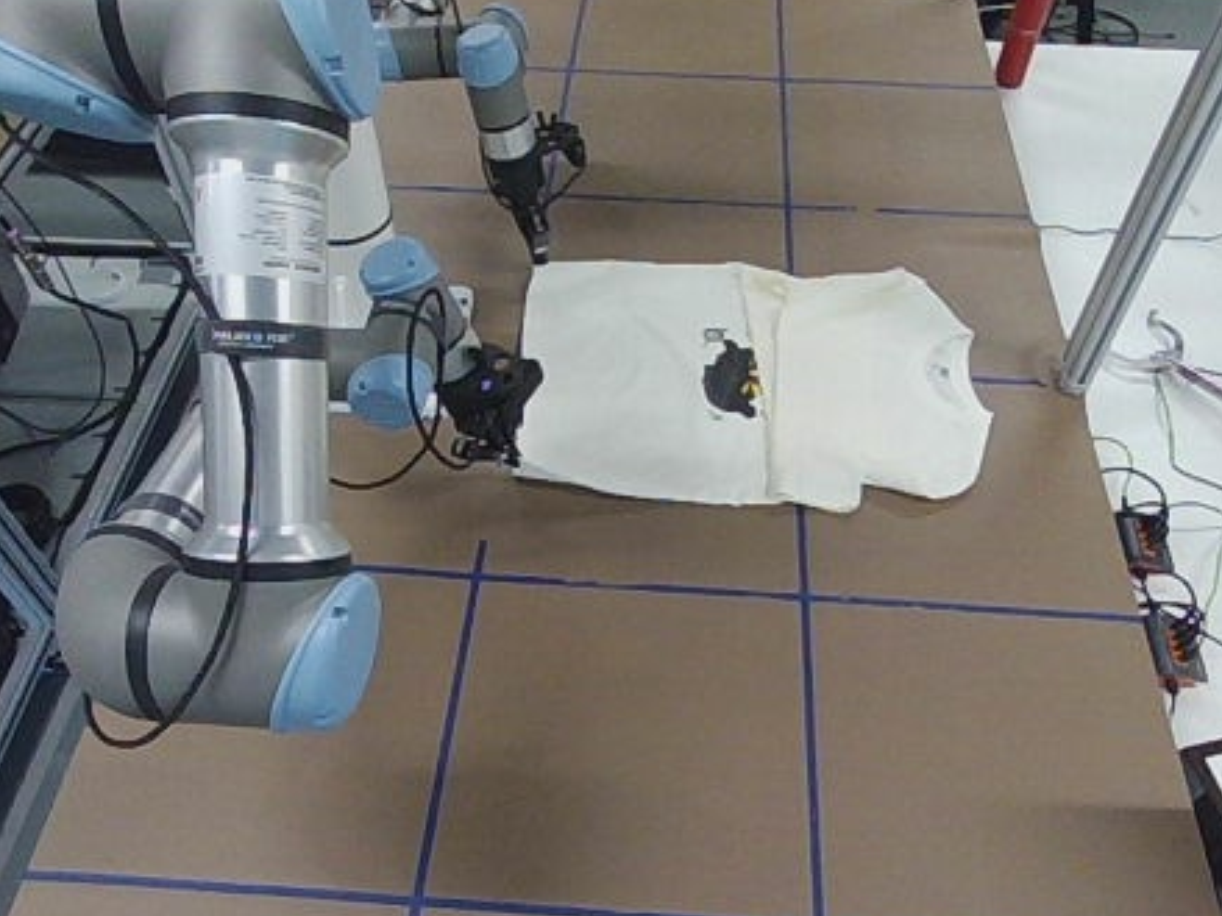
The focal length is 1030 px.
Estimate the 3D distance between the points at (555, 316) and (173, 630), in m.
0.973
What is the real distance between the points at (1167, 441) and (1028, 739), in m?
0.682
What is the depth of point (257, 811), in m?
1.078
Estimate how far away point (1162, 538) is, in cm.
137.8
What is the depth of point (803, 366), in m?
1.467
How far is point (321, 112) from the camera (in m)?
0.653
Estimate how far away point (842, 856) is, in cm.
105.2
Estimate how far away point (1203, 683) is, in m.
1.288
